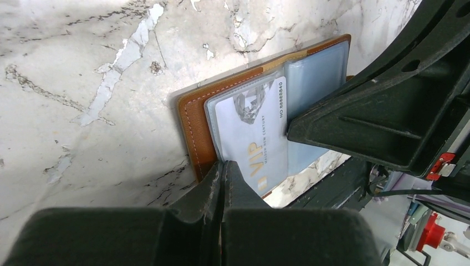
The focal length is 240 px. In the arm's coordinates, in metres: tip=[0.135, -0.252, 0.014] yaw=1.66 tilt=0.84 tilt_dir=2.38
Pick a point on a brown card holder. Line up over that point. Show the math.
Brown card holder: at (191, 113)
Where the gripper would land: (219, 162)
Gap right in the picture ≈ -0.021 m
Gap up in the picture ≈ 0.037 m
Picture right, in the arm's axes = (cos(yaw), sin(yaw)) = (cos(1.66), sin(1.66)) = (-0.089, 0.996)
Picture up, in the arm's axes = (-sin(yaw), cos(yaw)) = (-0.996, -0.089)
Move = gap right × picture right + gap up × picture up = -0.021 × (-0.089, 0.996) + 0.037 × (-0.996, -0.089) = (-0.035, -0.024) m
Goal = tip + move = (0.135, -0.252) + (-0.035, -0.024) = (0.100, -0.276) m
Length of the move = √((-0.035)² + (-0.024)²) = 0.042 m
Lined up to begin with (within 0.02 m)? 0.042 ≥ 0.02, so no
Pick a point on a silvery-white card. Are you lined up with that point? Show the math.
Silvery-white card: at (250, 113)
Where the gripper would land: (219, 162)
Gap right in the picture ≈ 0.017 m
Gap up in the picture ≈ 0.032 m
Picture right, in the arm's axes = (cos(yaw), sin(yaw)) = (cos(1.66), sin(1.66)) = (-0.089, 0.996)
Picture up, in the arm's axes = (-sin(yaw), cos(yaw)) = (-0.996, -0.089)
Move = gap right × picture right + gap up × picture up = 0.017 × (-0.089, 0.996) + 0.032 × (-0.996, -0.089) = (-0.033, 0.014) m
Goal = tip + move = (0.135, -0.252) + (-0.033, 0.014) = (0.102, -0.238) m
Length of the move = √((-0.033)² + 0.014²) = 0.036 m
Lined up (within 0.02 m)? 0.036 ≥ 0.02, so no
